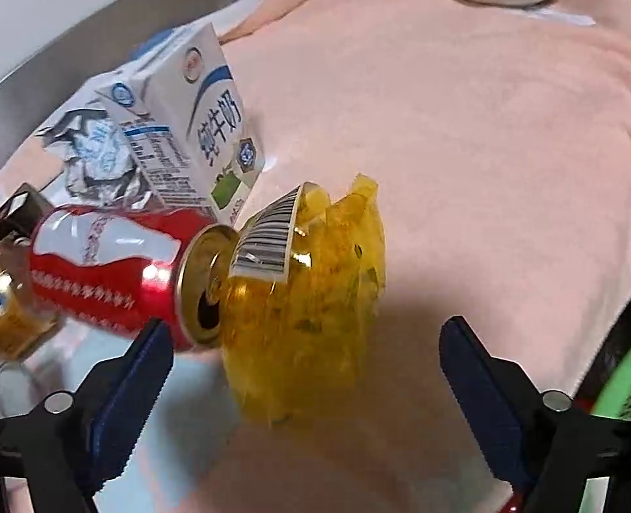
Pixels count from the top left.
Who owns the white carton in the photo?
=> Can't tell from the photo
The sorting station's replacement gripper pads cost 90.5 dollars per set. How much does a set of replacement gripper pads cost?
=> 90.5 dollars
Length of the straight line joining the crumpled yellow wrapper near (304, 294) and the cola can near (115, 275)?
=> 77 mm
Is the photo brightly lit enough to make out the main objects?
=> Yes, clearly lit
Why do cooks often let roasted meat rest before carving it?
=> Resting helps the meat hold on to its juices when it is cut.
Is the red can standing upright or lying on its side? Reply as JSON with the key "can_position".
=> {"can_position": "lying on its side"}
